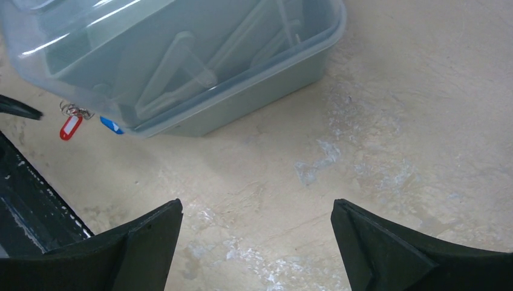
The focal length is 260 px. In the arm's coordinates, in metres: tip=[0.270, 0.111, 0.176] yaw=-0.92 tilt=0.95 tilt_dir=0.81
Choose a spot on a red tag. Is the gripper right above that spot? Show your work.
Red tag: pixel (68, 130)
Where the gripper would land: (290, 187)
Offset right in the image ≈ -0.335 m
Offset up in the image ≈ 0.084 m
Image right, in the arm's axes = (cos(yaw), sin(yaw)) = (cos(-0.92), sin(-0.92)) = (0.606, -0.796)
Image up, in the arm's axes = (-sin(yaw), cos(yaw)) = (0.796, 0.606)
Move = offset right * image right + offset up * image up = -0.335 * (0.606, -0.796) + 0.084 * (0.796, 0.606) = (-0.136, 0.318) m
Target = tip + move = (0.270, 0.111) + (-0.136, 0.318) = (0.134, 0.429) m
Distance to move = sqrt((-0.136)^2 + 0.318^2) = 0.346 m
Lined up (within 0.02 m)? 0.346 >= 0.02, so no
